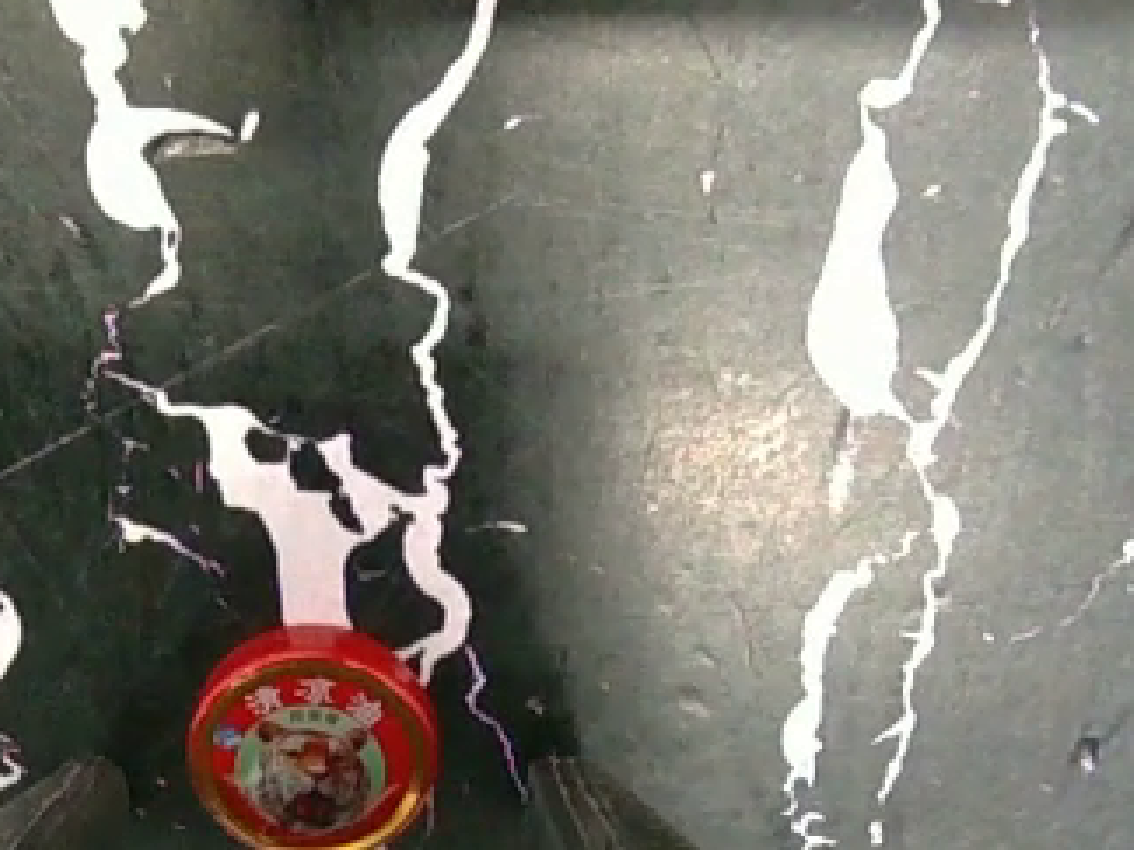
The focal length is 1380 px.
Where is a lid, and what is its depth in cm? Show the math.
Pixel: (313, 750)
Edge pixels: (190, 743), (435, 743)
Size in the image = 435 - 190 = 245 px
True size ~ 2.5 cm
Depth = focal length * true size / size in the image = 1380 * 2.5 / 245 = 14.1 cm
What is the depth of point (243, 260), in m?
0.13
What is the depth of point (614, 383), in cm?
13.4
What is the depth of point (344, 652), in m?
0.14
